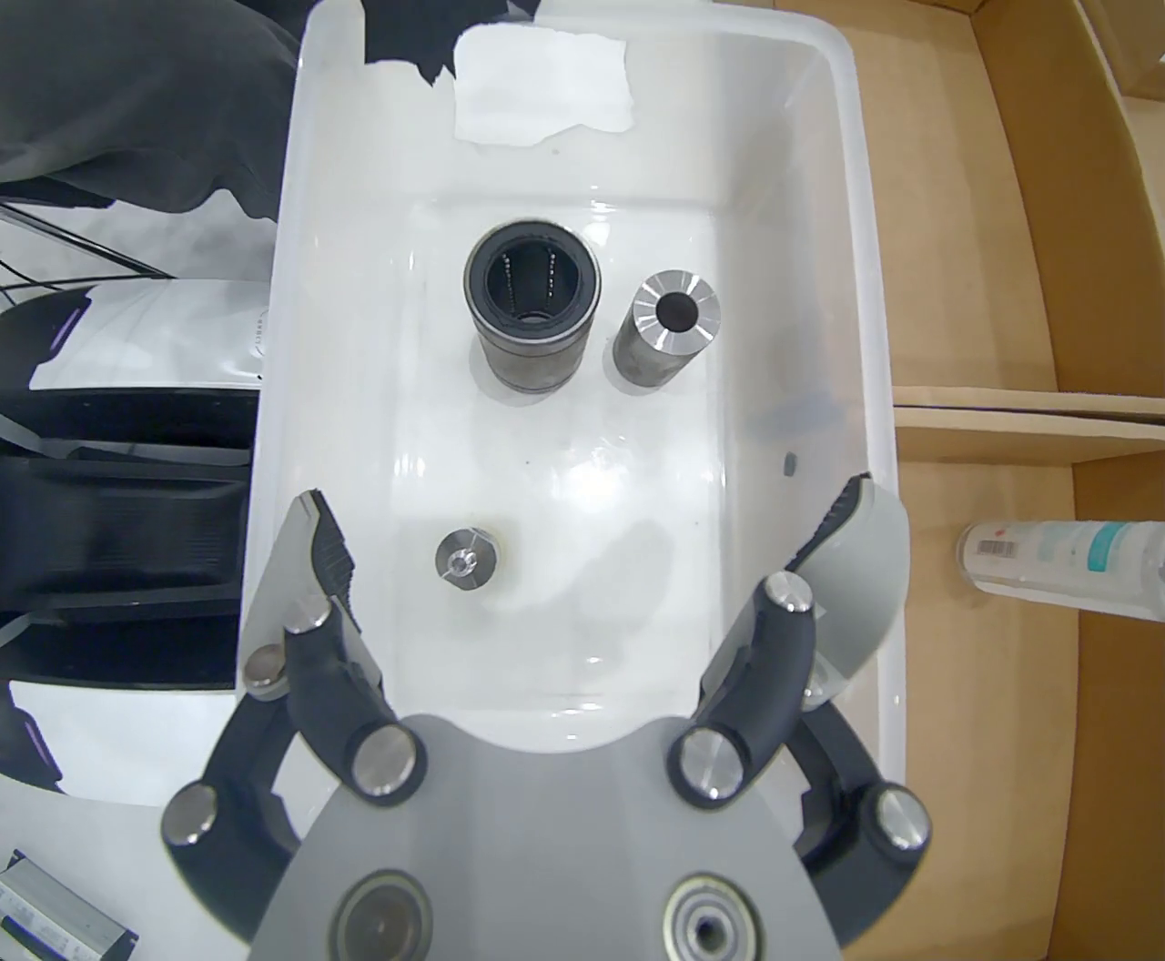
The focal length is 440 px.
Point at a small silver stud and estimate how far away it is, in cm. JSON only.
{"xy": [467, 559], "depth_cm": 16.7}
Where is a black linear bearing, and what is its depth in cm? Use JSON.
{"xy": [532, 305], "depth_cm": 21.6}
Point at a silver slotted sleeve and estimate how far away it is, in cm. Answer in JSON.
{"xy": [667, 328], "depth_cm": 19.2}
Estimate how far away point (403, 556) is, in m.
0.22
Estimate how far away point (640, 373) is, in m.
0.21
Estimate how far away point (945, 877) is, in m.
0.21
